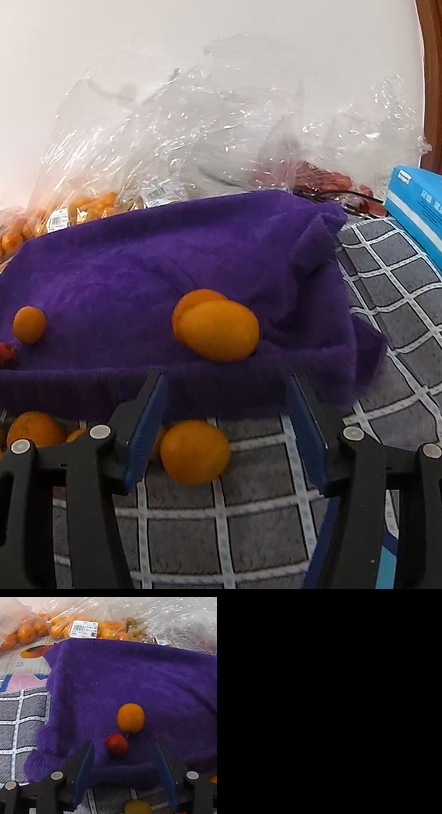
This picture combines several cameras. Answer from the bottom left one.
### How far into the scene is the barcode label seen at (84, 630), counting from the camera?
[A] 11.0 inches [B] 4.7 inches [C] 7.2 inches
A

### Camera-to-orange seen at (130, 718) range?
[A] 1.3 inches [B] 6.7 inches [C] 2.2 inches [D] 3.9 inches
B

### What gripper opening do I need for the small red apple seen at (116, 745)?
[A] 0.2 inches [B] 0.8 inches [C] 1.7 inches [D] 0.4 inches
B

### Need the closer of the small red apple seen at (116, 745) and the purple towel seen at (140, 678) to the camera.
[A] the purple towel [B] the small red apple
B

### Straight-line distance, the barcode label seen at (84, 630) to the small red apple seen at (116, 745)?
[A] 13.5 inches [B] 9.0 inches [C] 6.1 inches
B

